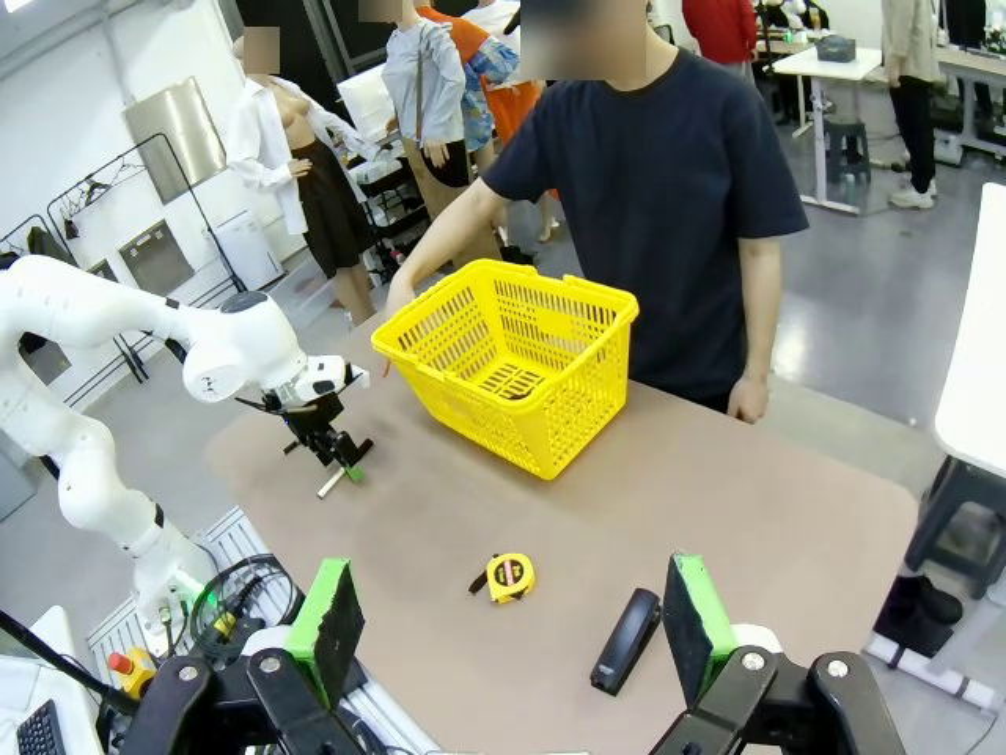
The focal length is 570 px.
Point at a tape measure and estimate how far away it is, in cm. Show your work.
Pixel: (508, 574)
Opposite edges: (491, 599), (526, 556)
Apparent size = √((526 - 491)² + (599 - 556)²) = 55 px
True size ≈ 6.9 cm
Depth = focal length · true size / apparent size = 570 · 6.9 / 55 = 71.5 cm
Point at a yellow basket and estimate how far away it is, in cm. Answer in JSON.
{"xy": [514, 354], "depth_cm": 103.1}
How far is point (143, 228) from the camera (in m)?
3.580
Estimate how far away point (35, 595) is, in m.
2.190
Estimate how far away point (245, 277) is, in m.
4.192
